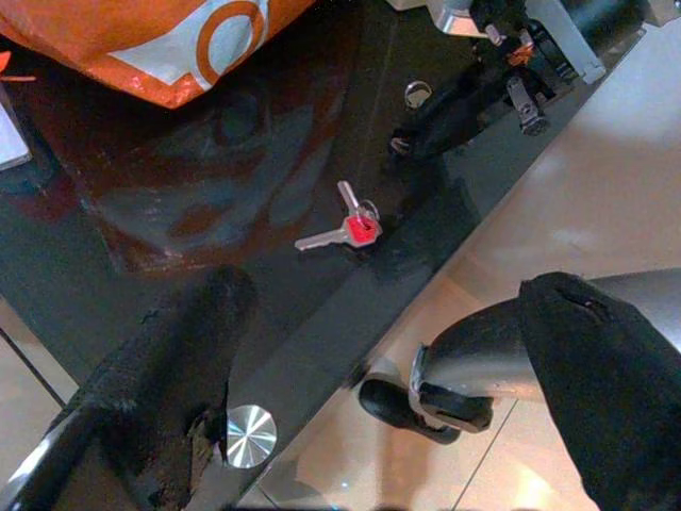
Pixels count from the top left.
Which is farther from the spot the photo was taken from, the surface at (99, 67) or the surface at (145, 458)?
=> the surface at (99, 67)
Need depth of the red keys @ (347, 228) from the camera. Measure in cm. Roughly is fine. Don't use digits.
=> twenty-six centimetres
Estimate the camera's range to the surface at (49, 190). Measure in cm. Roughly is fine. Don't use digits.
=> twenty-five centimetres
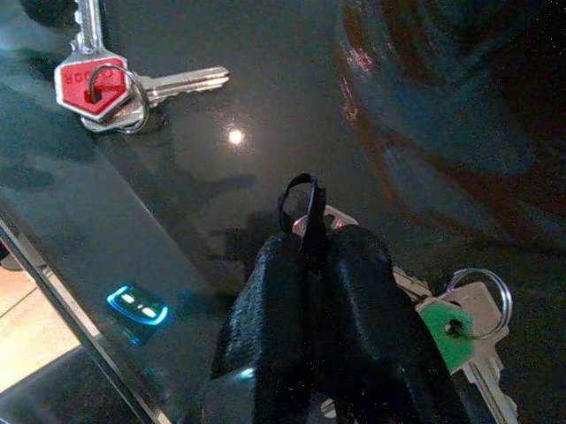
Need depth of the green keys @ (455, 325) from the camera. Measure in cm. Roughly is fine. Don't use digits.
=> ten centimetres
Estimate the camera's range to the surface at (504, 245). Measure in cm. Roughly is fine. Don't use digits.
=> twelve centimetres
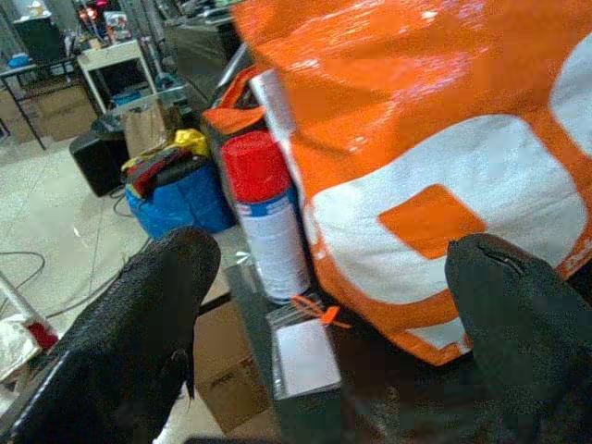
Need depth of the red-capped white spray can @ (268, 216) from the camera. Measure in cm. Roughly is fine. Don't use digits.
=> thirty-eight centimetres
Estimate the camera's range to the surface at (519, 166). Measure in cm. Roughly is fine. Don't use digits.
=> twenty-six centimetres
